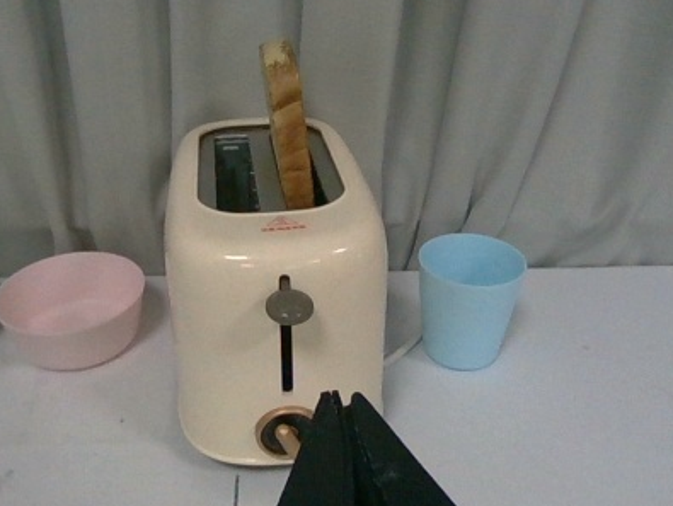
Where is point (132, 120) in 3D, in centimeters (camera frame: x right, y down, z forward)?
(-15.7, -10.2, 50.7)

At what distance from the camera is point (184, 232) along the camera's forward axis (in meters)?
0.368

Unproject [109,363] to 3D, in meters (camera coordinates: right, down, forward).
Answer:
(-0.177, 0.086, 0.512)

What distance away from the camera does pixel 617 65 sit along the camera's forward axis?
53.7 centimetres

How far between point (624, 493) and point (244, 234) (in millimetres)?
283

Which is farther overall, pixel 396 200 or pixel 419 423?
pixel 396 200

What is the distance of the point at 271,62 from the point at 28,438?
0.979 ft

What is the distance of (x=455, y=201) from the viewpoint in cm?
58.7

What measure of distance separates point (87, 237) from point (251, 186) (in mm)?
205

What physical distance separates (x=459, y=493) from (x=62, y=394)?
28.6 cm

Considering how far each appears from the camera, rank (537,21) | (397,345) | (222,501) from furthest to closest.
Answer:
1. (397,345)
2. (537,21)
3. (222,501)

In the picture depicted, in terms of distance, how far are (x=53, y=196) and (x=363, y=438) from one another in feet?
1.691

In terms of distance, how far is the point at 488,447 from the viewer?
46.1cm

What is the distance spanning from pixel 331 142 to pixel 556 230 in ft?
0.814

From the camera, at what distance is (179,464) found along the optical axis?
16.79 inches

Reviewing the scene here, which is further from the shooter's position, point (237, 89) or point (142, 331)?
point (142, 331)

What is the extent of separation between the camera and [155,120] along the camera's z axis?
516mm

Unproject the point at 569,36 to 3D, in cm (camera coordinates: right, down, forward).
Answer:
(16.7, -15.6, 50.9)

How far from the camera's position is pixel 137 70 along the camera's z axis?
485 mm

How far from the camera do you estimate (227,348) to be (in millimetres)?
373

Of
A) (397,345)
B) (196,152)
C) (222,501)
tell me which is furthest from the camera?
(397,345)

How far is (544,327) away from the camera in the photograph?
579mm

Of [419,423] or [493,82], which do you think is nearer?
[419,423]
